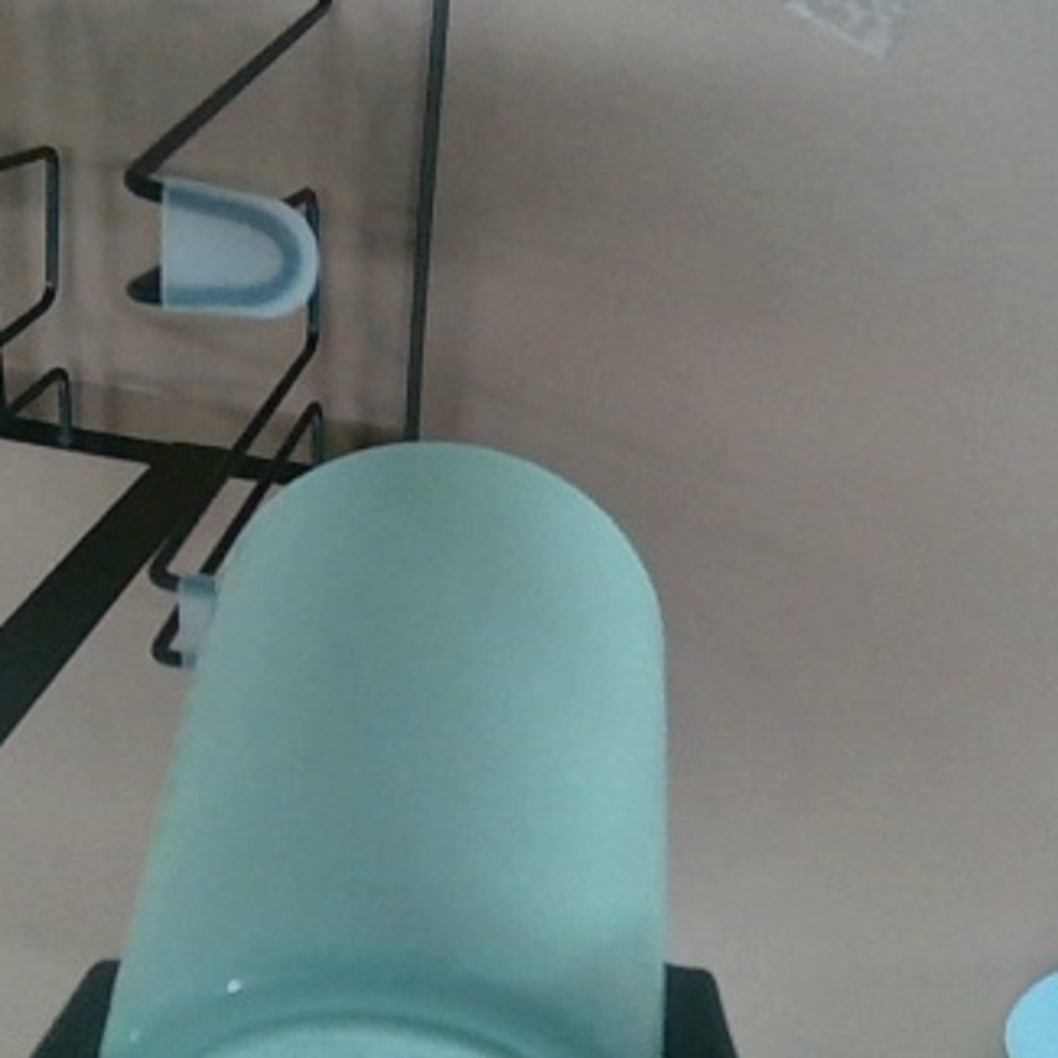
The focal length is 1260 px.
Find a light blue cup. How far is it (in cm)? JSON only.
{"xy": [379, 1049], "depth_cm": 11.2}
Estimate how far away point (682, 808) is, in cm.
43.0
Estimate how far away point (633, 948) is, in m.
0.125
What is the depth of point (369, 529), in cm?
15.9
